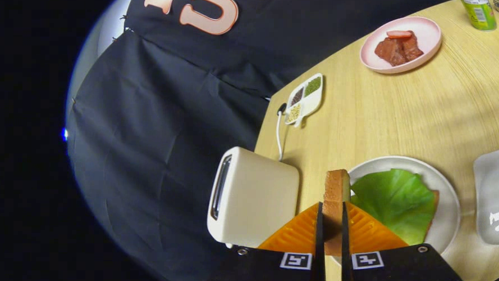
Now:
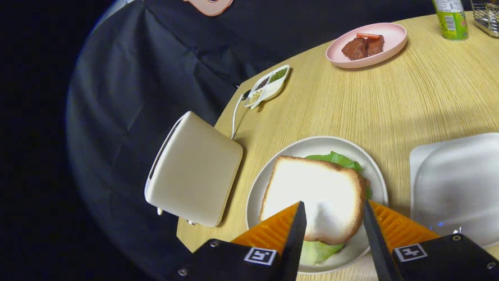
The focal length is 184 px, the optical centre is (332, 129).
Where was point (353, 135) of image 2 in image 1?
[415, 148]
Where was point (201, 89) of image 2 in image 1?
[232, 109]
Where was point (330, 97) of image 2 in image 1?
[379, 107]
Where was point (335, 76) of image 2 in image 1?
[377, 83]
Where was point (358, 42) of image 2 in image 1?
[393, 44]
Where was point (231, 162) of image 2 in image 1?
[290, 186]
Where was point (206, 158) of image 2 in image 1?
[266, 188]
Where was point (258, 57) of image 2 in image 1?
[281, 66]
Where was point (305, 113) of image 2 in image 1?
[357, 126]
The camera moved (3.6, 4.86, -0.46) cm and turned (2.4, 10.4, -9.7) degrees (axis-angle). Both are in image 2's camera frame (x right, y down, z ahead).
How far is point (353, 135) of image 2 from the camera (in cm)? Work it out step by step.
Same point in image 1: (415, 148)
Lens distortion: too large to triangulate
Estimated depth ~ 27.0 cm
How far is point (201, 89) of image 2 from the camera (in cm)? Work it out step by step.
Same point in image 1: (232, 109)
Lens distortion: too large to triangulate
Estimated depth ~ 84.5 cm
